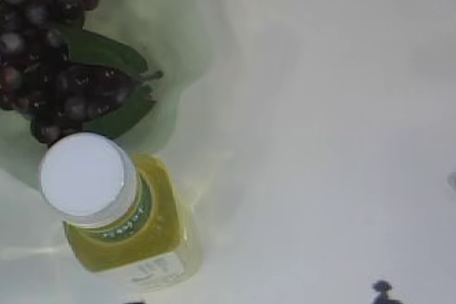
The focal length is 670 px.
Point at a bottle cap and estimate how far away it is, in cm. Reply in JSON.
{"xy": [87, 174], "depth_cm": 29.5}
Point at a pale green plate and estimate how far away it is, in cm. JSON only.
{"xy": [154, 8], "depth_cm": 52.3}
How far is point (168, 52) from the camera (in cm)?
50.8
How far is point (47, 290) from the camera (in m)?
0.48
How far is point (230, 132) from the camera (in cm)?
51.4
